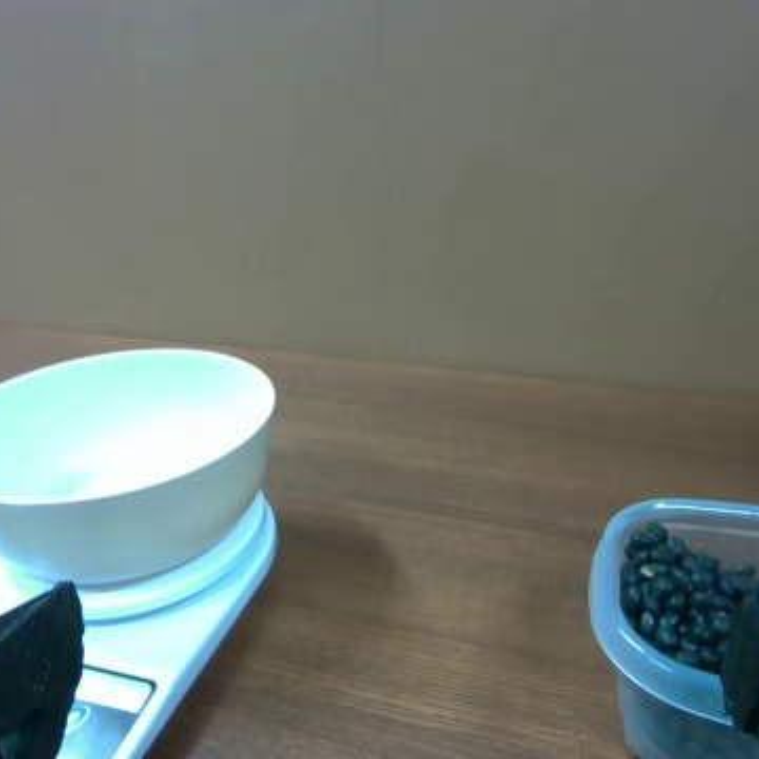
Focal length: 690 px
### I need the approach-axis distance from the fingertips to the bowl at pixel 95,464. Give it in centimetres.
about 27 cm

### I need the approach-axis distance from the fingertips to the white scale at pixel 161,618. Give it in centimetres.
about 17 cm

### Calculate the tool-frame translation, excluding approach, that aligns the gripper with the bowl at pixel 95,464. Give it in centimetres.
left: 19 cm and down: 14 cm

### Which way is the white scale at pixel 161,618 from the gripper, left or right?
left

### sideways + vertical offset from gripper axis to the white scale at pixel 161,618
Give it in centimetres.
left: 12 cm and down: 17 cm

